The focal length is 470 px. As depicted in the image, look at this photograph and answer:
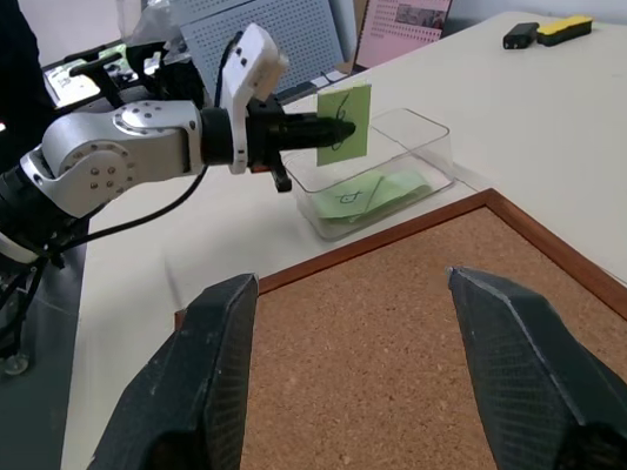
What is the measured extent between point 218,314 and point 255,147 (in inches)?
12.44

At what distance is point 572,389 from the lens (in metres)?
0.06

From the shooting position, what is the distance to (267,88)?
35.6cm

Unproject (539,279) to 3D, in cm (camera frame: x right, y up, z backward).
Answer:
(15.1, -3.0, -31.1)

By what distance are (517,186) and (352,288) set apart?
0.19 metres

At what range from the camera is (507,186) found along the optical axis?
1.380ft

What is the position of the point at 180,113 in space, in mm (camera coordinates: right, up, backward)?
(-102, 94, -357)

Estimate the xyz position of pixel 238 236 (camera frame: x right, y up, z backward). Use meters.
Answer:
(-0.076, -0.002, -0.470)

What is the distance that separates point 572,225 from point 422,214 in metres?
0.12

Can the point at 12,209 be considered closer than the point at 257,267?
Yes

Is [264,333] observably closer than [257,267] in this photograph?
Yes

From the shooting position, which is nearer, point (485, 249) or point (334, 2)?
point (485, 249)

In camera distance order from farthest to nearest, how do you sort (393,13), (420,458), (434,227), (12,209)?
(393,13) > (434,227) > (12,209) > (420,458)

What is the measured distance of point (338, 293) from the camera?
1.159 ft

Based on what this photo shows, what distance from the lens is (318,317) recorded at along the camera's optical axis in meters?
0.34

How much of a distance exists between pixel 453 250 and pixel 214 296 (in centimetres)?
30.1

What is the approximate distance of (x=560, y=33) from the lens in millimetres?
648

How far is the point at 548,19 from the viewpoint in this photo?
0.73m

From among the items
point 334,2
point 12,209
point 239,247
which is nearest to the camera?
point 12,209

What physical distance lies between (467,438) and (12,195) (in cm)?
33.8

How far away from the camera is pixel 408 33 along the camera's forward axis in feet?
3.31

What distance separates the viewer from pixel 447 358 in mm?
281

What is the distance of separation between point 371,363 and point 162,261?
10.64 inches
